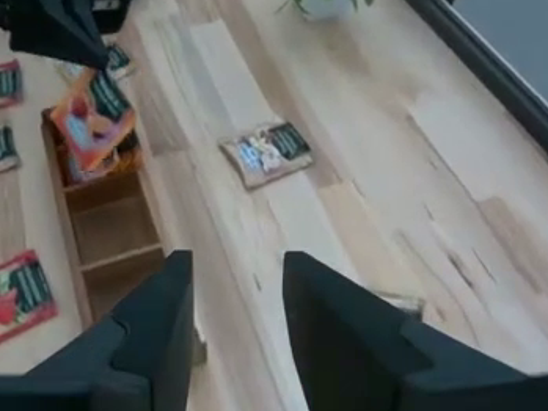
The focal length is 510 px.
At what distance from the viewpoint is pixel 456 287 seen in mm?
440

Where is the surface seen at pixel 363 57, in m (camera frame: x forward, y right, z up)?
(0.587, 0.098, 0.167)

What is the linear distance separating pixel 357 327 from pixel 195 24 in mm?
591

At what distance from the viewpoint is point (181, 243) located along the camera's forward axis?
0.440 meters

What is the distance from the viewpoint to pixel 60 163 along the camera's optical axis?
1.377 feet

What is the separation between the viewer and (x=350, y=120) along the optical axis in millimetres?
533

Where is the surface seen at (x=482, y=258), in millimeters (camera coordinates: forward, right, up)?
(458, 170, -43)

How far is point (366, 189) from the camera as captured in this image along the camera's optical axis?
0.487 meters

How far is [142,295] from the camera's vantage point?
81mm

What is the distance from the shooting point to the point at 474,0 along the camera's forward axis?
2165mm

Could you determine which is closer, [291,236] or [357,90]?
[291,236]

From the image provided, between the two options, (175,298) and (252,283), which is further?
(252,283)

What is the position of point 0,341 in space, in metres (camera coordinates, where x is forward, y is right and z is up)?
(0.375, -0.213, -0.107)

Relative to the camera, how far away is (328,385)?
0.275 feet

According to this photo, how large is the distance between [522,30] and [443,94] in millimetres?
1780

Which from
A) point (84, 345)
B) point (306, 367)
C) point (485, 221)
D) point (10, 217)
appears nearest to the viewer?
point (84, 345)

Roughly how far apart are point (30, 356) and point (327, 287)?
36.0 centimetres

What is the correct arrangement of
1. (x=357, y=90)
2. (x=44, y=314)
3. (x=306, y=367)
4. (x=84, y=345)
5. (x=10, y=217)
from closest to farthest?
(x=84, y=345) < (x=306, y=367) < (x=44, y=314) < (x=10, y=217) < (x=357, y=90)

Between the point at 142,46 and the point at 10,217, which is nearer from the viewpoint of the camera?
the point at 10,217

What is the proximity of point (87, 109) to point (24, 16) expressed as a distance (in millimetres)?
86

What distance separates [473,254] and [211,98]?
0.289m

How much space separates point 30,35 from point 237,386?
12.28 inches

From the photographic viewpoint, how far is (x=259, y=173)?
1.588 feet
